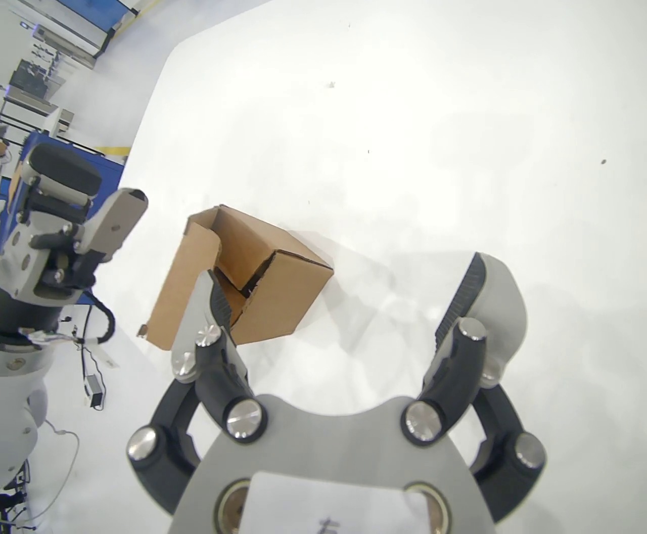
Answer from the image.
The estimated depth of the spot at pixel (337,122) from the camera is 26 cm.
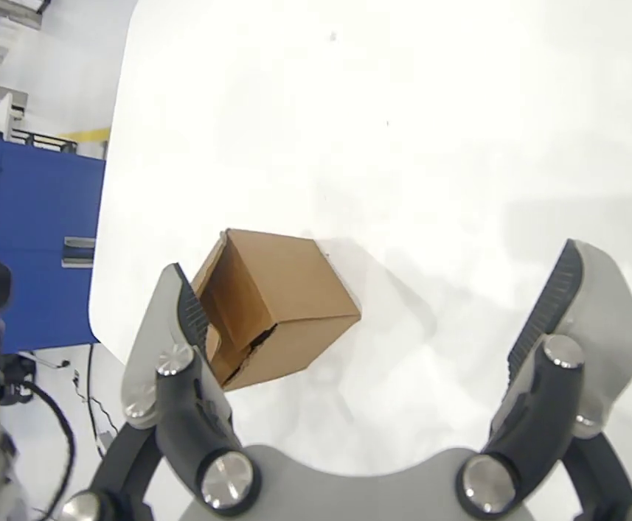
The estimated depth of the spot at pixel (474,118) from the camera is 21 cm.
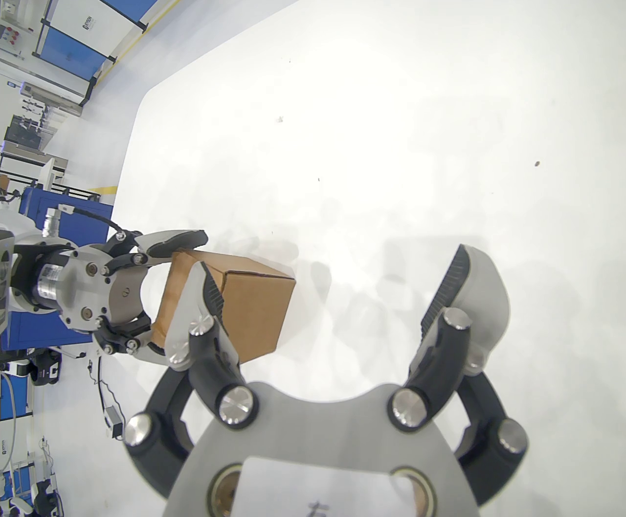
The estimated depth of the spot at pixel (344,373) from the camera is 20 cm.
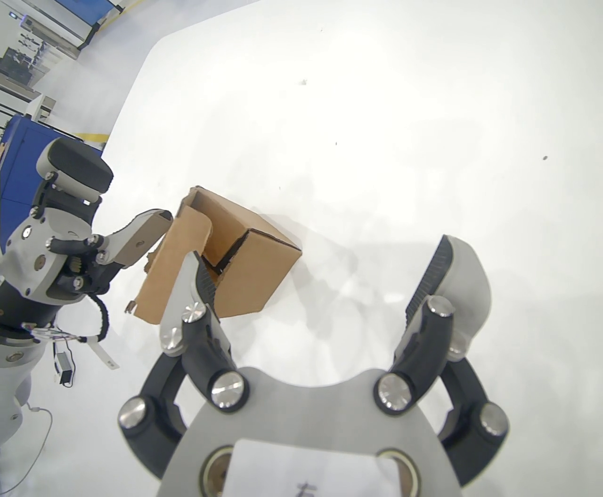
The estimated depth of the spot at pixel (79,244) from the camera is 15 cm.
